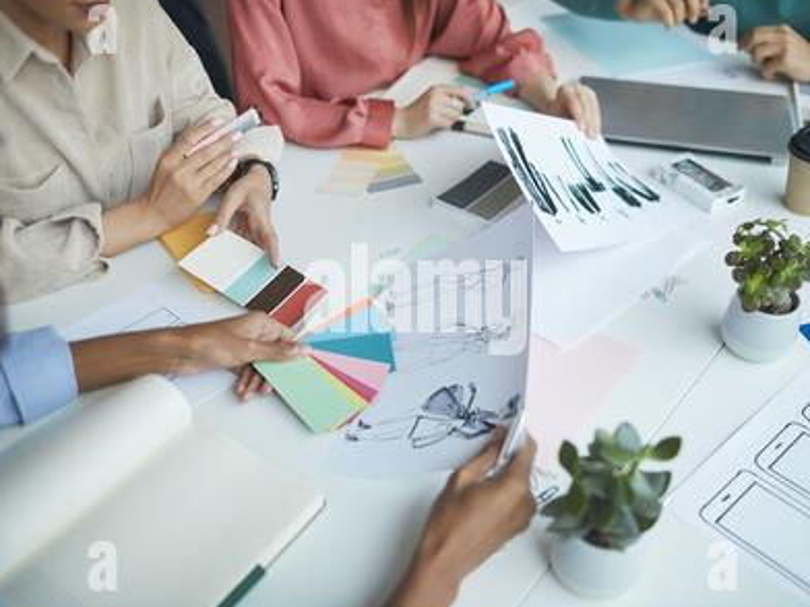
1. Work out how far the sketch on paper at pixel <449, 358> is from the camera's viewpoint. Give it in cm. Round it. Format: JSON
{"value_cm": 104}
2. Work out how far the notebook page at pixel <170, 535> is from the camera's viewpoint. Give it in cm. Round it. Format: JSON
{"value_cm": 91}
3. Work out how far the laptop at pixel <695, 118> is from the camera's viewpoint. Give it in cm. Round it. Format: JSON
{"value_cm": 132}
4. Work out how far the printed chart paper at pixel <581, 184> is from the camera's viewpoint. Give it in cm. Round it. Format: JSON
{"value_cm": 119}
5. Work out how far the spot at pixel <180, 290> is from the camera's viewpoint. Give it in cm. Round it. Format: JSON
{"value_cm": 114}
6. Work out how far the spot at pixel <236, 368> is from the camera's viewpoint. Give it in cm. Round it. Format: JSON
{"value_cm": 105}
